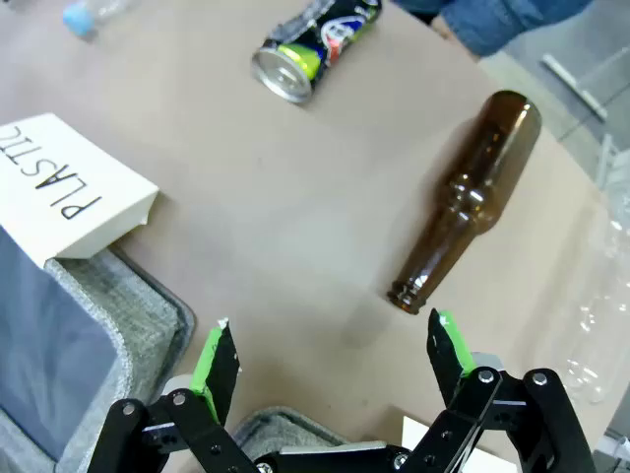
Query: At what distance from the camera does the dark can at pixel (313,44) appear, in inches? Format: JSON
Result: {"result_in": 8.8}
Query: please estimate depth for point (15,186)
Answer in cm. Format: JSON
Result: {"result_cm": 14.7}
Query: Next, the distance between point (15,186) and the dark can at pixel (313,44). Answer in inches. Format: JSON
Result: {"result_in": 8.3}
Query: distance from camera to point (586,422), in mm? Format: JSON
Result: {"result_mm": 267}
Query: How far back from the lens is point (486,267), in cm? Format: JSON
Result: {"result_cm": 26.7}
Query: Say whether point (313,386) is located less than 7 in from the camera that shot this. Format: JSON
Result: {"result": false}
